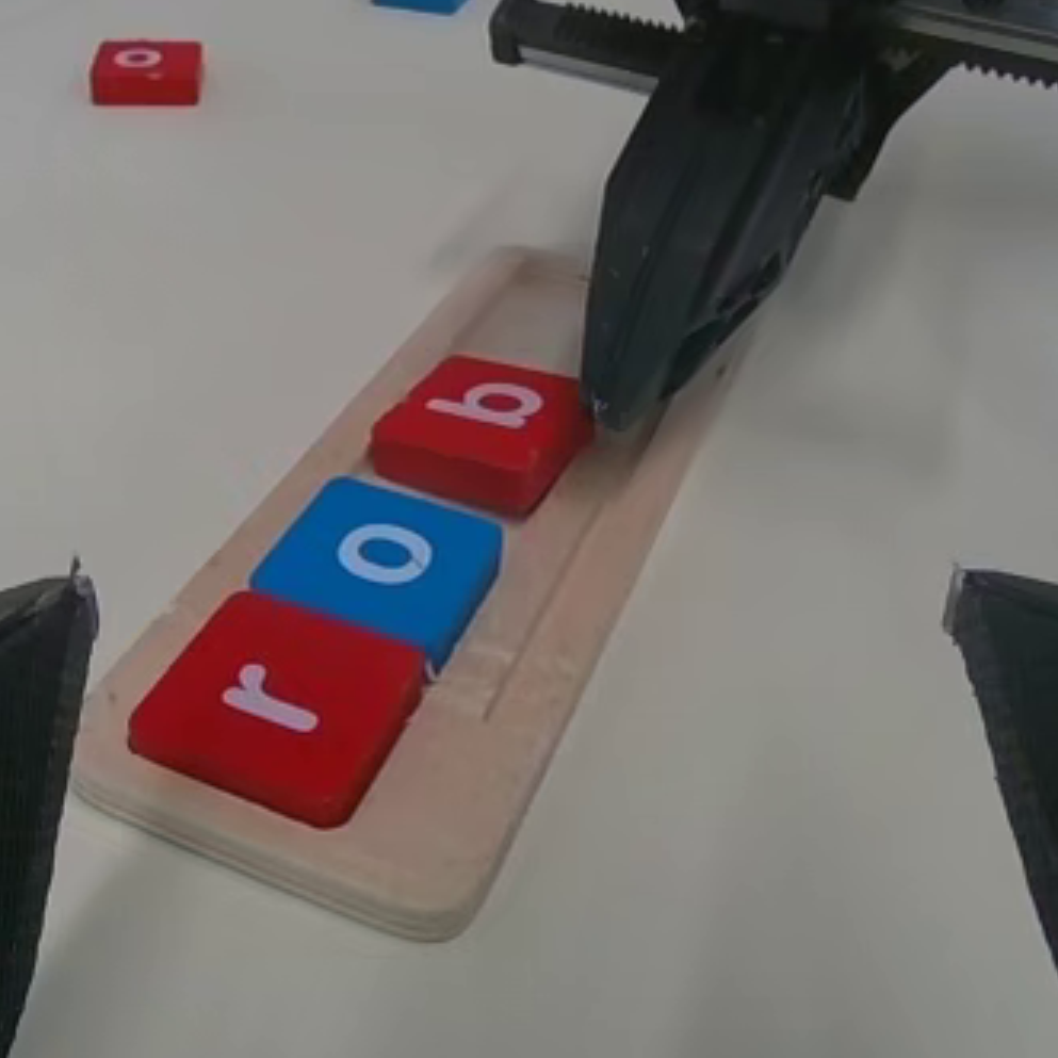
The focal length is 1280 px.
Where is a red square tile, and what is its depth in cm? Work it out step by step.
Location: (286, 704)
Opposite edges: (174, 661), (388, 747)
Apparent size = √((388 - 174)² + (747 - 661)²) = 231 px
Real size ≈ 3.2 cm
Depth = focal length · real size / apparent size = 1280 · 3.2 / 231 = 17.7 cm
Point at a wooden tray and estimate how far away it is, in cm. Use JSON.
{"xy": [413, 858], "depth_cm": 15.7}
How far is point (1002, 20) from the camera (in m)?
0.202
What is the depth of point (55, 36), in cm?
40.3
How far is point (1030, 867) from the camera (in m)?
0.092
